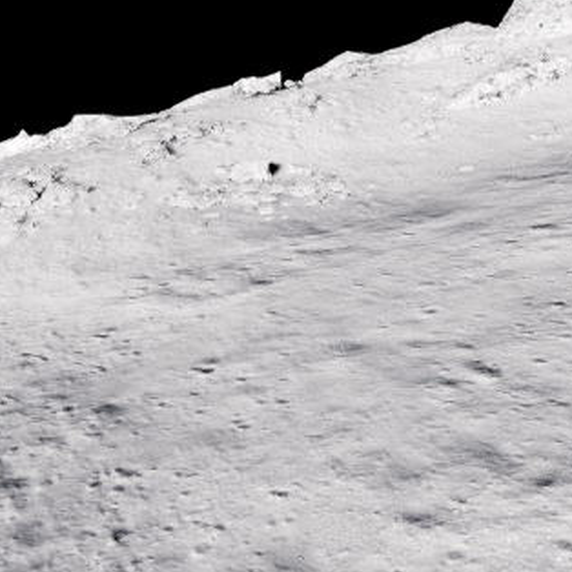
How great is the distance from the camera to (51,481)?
14527 mm

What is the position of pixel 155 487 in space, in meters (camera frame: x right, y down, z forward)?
(-2.52, 4.04, 13.23)

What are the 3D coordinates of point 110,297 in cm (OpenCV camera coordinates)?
(-727, 33, 2711)

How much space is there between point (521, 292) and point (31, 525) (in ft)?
43.6

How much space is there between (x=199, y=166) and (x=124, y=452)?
28.2 meters

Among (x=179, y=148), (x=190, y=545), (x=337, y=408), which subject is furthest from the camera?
(x=179, y=148)

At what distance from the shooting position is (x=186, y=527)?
11869 millimetres

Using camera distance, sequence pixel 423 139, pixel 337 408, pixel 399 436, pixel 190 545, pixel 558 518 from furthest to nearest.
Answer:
pixel 423 139
pixel 337 408
pixel 399 436
pixel 190 545
pixel 558 518

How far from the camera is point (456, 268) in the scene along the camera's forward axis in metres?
19.8

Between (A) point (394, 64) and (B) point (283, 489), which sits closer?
(B) point (283, 489)

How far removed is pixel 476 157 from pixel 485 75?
14303 mm

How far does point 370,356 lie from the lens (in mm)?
15897

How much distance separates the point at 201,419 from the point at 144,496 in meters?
2.53

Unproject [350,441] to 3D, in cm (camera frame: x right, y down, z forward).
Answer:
(147, 326, 1280)

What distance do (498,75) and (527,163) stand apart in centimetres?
1514

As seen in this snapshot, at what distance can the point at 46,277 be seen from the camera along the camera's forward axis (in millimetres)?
30876

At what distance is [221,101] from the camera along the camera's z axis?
54899mm

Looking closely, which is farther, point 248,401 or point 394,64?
point 394,64

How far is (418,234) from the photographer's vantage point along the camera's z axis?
2486 cm

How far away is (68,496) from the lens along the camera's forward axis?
13825 millimetres

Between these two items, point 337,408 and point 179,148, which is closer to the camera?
point 337,408

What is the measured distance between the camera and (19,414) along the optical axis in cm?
1828

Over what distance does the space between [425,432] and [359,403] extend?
2005 millimetres
